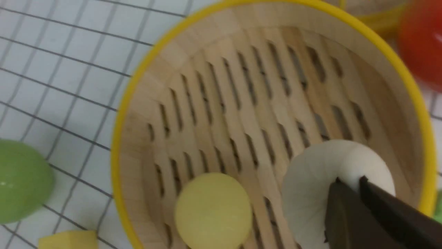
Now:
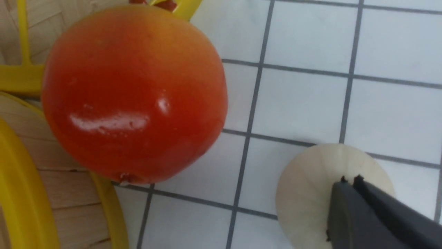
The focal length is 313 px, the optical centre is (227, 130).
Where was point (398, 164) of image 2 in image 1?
out of view
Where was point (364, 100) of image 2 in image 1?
out of view
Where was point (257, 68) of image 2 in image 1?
out of view
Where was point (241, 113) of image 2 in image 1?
out of view
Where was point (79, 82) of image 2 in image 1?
out of view
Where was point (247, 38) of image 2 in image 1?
out of view
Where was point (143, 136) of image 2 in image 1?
out of view
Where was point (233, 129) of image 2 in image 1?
out of view
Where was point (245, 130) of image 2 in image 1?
out of view
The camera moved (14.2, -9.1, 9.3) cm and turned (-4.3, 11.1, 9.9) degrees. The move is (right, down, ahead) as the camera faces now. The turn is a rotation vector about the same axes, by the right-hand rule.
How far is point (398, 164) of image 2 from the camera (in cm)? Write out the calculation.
Same point in image 1: out of view, so can't triangulate
Estimated depth ≈ 15.9 cm
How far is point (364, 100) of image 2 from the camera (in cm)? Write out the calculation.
Same point in image 1: out of view, so can't triangulate
Estimated depth ≈ 16.7 cm
